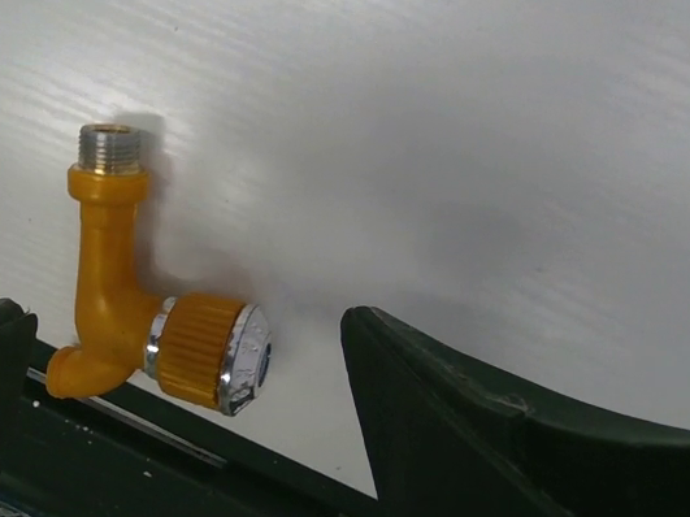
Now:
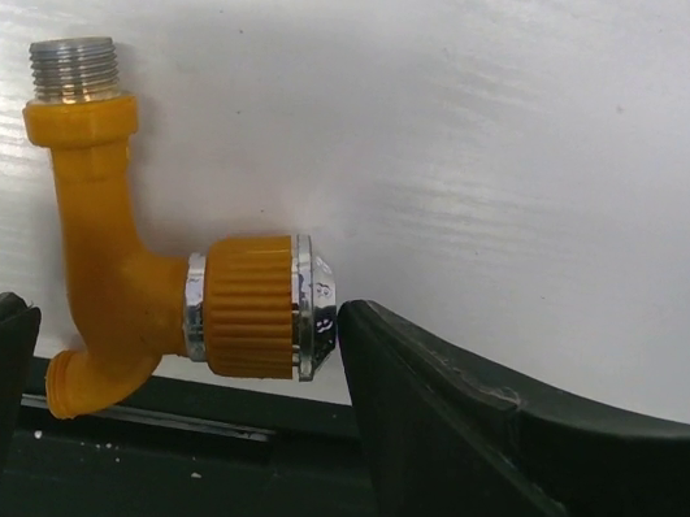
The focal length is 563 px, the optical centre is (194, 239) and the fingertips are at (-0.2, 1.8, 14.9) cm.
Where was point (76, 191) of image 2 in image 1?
[91, 233]
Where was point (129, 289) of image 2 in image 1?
[115, 311]
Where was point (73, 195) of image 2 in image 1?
[89, 236]
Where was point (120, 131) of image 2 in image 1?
[129, 199]
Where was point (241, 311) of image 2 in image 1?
[186, 349]
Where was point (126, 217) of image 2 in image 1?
[125, 259]
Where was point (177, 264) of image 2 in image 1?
[154, 302]
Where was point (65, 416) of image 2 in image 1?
[56, 395]
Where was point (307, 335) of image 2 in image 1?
[231, 382]
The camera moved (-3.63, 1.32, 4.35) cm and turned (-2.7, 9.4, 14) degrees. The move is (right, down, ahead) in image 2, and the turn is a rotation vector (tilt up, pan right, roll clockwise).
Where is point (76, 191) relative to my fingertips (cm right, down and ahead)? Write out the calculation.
In image 1: (91, 233)
Lens distortion: small
Corrected for the turn = (91, 233) rotated by (2.7, -9.4, -14) degrees = (-9, 244)
Disparity in x = -9 - 76 = -85 px
Pixels from centre = -9 - 194 = -203 px
Depth = (focal length × move right - pixels from centre × move ahead) / disparity = (563 × (-3.63) - (-203) × 4.35) / (-85) = (-2043.69 - (-883.05)) / (-85) = -1160.64 / (-85) = 13.7 cm
Right of the camera = (x - centre x) × depth / focal length = (76 - 194) × 13.7 / 563 = -2.9 cm
Down from the camera = (y - centre y) × depth / focal length = (191 - 239) × 13.7 / 563 = -1.2 cm
Offset = (right, down, depth) - fingertips = (-2.9, -1.2, 13.7) - (-0.2, 1.8, 14.9) = (-2.7, -3.0, -1.2) cm
Between the fingers? no
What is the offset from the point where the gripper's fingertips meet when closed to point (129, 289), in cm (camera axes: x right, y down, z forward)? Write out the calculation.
In image 1: (115, 311)
Lens distortion: small
Corrected for the turn = (115, 311) rotated by (2.7, -9.4, -14) degrees = (37, 315)
Disparity in x = 37 - 129 = -92 px
Pixels from centre = 37 - 194 = -157 px
Depth = (focal length × move right - pixels from centre × move ahead) / disparity = (563 × (-3.63) - (-157) × 4.35) / (-92) = (-2043.69 - (-682.95)) / (-92) = -1360.74 / (-92) = 14.8 cm
Right of the camera = (x - centre x) × depth / focal length = (129 - 194) × 14.8 / 563 = -1.7 cm
Down from the camera = (y - centre y) × depth / focal length = (289 - 239) × 14.8 / 563 = 1.3 cm
Offset = (right, down, depth) - fingertips = (-1.7, 1.3, 14.8) - (-0.2, 1.8, 14.9) = (-1.5, -0.5, -0.1) cm
Between the fingers? yes
